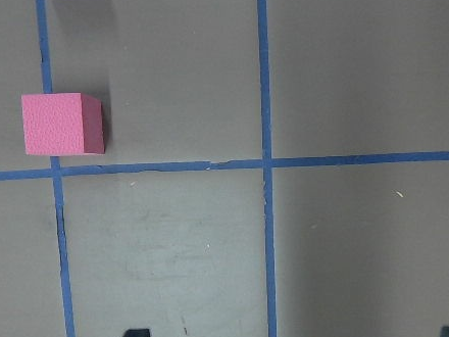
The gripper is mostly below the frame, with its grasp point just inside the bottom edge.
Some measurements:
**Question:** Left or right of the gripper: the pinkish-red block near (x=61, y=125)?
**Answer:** Left.

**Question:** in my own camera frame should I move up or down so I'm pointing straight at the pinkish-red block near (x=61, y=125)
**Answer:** Up.

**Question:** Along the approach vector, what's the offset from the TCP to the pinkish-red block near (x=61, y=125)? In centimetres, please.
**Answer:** Roughly 32.8 cm.

